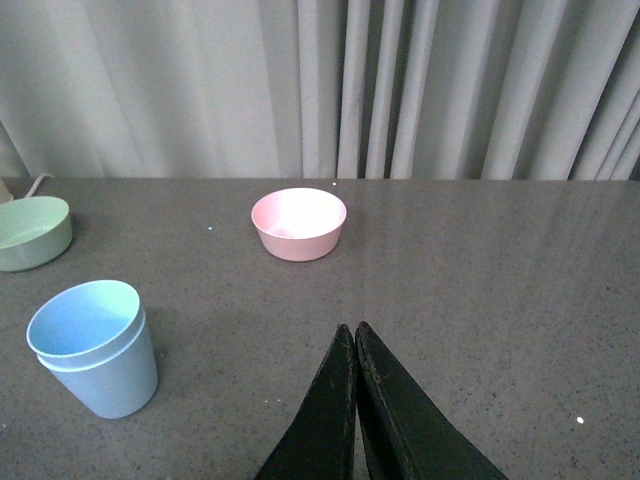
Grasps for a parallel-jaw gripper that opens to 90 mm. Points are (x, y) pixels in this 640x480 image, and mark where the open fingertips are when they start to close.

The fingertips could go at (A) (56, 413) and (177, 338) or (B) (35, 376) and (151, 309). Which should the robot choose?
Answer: B

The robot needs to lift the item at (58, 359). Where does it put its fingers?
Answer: [[33, 372], [155, 313]]

